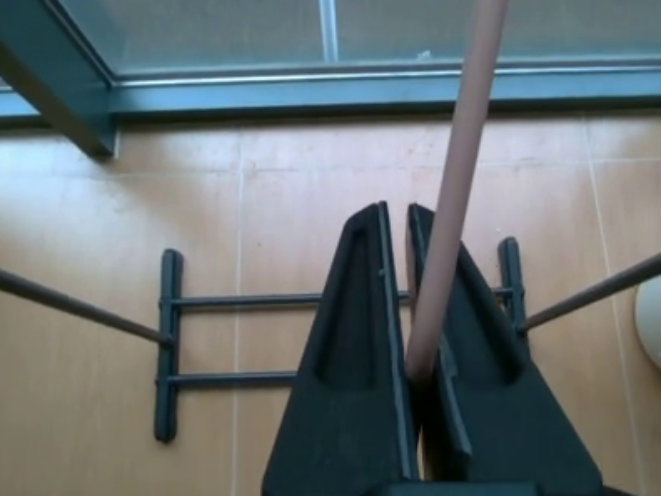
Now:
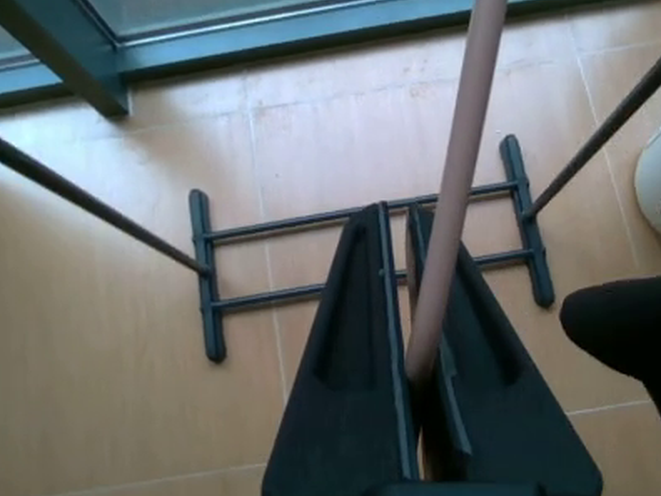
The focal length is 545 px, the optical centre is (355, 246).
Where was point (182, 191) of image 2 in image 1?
[157, 248]
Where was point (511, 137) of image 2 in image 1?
[511, 240]
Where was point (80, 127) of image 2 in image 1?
[60, 162]
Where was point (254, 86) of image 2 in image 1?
[250, 145]
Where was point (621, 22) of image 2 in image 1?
[638, 133]
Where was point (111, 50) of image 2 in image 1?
[104, 89]
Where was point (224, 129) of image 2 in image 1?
[212, 186]
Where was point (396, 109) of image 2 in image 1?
[395, 191]
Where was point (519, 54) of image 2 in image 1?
[530, 151]
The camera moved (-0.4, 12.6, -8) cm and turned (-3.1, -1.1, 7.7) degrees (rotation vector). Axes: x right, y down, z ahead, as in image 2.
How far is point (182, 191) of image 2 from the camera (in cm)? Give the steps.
Same point in image 1: (157, 248)
Lens distortion: small
With the camera's turn undone = (157, 248) rotated by (3.1, 1.1, -7.7) degrees = (169, 244)
Shift in y = 244 - 191 = 53 px
Pixels from centre = 244 - 246 = -2 px
Depth = (focal length * move down - pixels from centre * move ahead) / shift = (545 * 12.6 - (-2) * (-8)) / 53 = (6867 - 16) / 53 = 6851 / 53 = 129.3 cm
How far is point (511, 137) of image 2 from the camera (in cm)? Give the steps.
Same point in image 1: (511, 240)
Lens distortion: small
With the camera's turn undone = (511, 240) rotated by (3.1, 1.1, -7.7) degrees = (519, 189)
Shift in y = 189 - 137 = 52 px
Pixels from centre = 189 - 246 = -57 px
Depth = (focal length * move down - pixels from centre * move ahead) / shift = (545 * 12.6 - (-57) * (-8)) / 52 = (6867 - 456) / 52 = 6411 / 52 = 123.3 cm
